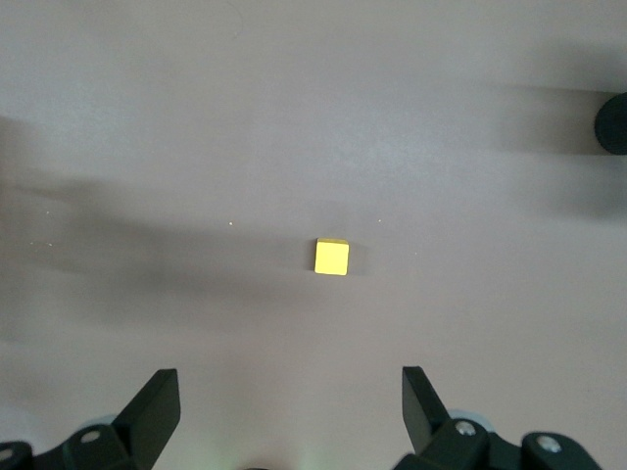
From where the picture was taken, point (382, 438) is about 68.1 cm away.
From the viewpoint of this photo, point (66, 366) is 68.1 cm away.
The camera's distance to point (315, 347) comes out to 66.0 cm.
Looking through the camera, point (300, 260) is about 63.9 cm away.
From where the picture was taken, point (349, 364) is about 66.3 cm away.
